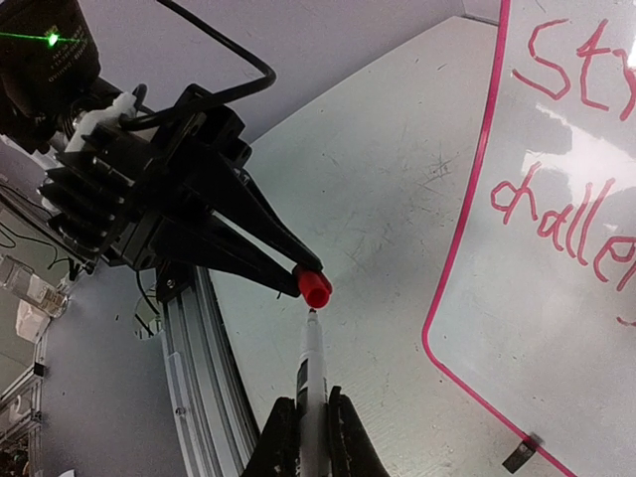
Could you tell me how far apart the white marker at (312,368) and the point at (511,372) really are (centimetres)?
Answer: I'd say 17.6 cm.
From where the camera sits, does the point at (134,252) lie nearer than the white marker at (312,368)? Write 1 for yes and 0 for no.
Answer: 0
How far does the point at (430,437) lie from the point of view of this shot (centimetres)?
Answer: The point at (430,437) sits about 24.8 cm away.
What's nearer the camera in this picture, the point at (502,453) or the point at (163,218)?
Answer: That's the point at (163,218).
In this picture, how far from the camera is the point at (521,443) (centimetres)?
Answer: Depth: 19.5 cm.
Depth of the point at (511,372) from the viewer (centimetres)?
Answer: The depth is 20.0 cm.
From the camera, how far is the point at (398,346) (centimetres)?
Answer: 31.2 cm.
